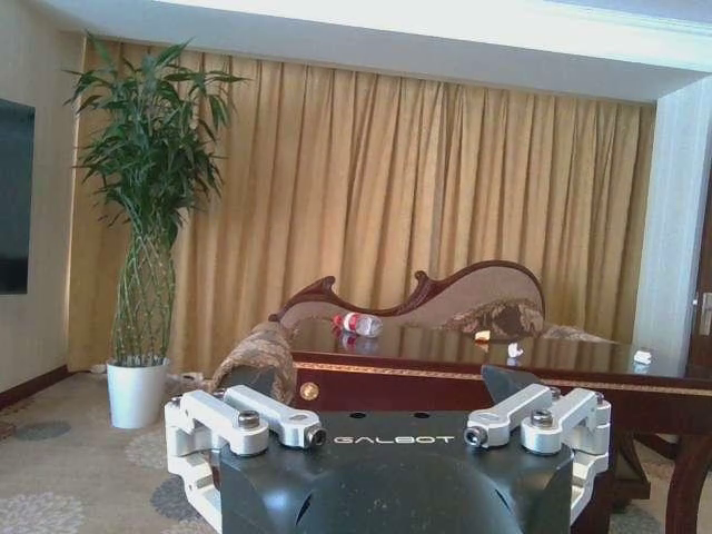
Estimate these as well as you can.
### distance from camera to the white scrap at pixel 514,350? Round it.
It's about 118 cm away.

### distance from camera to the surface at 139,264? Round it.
It's about 239 cm away.

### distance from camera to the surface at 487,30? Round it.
It's about 238 cm away.

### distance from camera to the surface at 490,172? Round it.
It's about 328 cm away.

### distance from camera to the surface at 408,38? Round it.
It's about 243 cm away.

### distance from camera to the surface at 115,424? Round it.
It's about 239 cm away.

